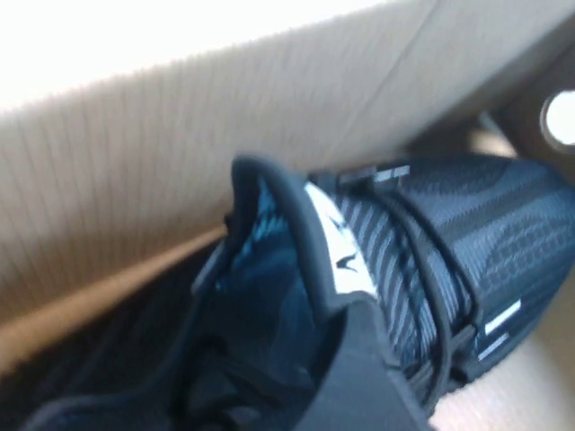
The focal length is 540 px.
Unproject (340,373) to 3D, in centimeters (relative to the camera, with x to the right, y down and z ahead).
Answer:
(0.8, 2.1, 7.9)

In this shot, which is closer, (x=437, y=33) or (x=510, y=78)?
(x=437, y=33)

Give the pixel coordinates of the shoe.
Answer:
(431, 243)

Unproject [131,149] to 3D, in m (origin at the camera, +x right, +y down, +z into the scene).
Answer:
(-0.037, -0.019, 0.133)

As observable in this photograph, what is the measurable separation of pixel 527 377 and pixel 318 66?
0.629ft

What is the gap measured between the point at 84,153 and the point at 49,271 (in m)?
0.07

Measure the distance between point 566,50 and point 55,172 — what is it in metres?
0.22

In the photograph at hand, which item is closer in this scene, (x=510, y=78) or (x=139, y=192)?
(x=139, y=192)

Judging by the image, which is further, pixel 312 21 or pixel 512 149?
pixel 512 149

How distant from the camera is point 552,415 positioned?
253 mm

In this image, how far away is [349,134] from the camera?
0.20 m

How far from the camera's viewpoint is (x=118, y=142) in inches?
4.99

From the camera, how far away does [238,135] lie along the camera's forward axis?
0.16m

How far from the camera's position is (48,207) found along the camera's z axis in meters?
0.14

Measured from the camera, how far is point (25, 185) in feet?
0.41

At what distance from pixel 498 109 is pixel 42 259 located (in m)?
0.23

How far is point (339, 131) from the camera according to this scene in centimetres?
19.6

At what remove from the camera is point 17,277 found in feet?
0.56
